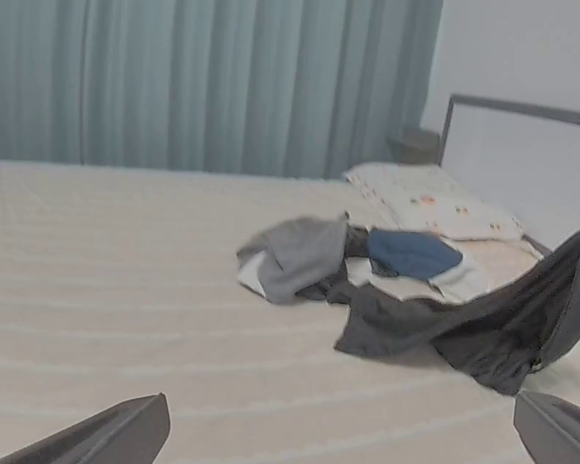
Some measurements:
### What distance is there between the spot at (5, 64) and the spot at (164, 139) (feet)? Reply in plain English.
The spot at (5, 64) and the spot at (164, 139) sit about 2.8 feet from each other.

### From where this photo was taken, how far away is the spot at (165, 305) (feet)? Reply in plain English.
From the viewpoint of this photo, the spot at (165, 305) is 2.1 feet away.

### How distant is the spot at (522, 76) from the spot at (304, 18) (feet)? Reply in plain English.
The vector from the spot at (304, 18) to the spot at (522, 76) has a length of 3.3 feet.

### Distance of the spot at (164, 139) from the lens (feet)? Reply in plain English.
The camera's distance to the spot at (164, 139) comes out to 5.7 feet.

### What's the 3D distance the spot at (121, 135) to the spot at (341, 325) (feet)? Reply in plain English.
The real-world distance between the spot at (121, 135) and the spot at (341, 325) is approximately 4.9 feet.

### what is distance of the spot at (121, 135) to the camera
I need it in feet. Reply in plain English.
The spot at (121, 135) sits 5.5 feet from the camera.

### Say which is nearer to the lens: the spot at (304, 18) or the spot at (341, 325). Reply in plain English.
Between the spot at (304, 18) and the spot at (341, 325), the lens is nearest to the spot at (341, 325).

